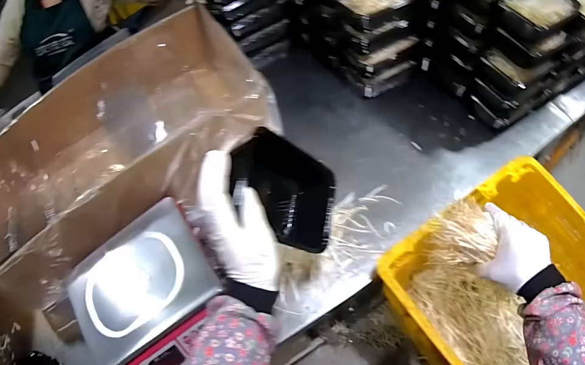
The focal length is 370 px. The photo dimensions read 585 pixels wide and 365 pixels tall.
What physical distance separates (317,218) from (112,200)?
39.0cm

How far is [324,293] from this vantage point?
651mm

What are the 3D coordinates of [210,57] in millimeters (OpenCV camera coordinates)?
(-228, -321, 927)

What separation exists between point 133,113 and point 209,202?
2.331 feet

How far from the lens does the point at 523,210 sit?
72.2 cm

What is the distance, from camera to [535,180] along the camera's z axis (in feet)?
2.050

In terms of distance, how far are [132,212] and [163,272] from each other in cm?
15.3

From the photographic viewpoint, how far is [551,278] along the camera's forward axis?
14.42 inches

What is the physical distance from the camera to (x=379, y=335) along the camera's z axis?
1316 millimetres

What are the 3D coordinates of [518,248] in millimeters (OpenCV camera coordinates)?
(275, 84, 396)

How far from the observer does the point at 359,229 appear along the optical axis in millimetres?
693

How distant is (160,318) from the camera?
0.574 m

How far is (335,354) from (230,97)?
0.982 m

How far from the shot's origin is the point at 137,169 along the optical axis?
24.78 inches

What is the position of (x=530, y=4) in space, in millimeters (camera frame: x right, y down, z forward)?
(427, -345, 540)

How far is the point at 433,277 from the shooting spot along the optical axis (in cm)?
73.8

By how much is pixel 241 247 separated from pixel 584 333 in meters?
0.398

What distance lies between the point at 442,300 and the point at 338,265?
0.760 feet
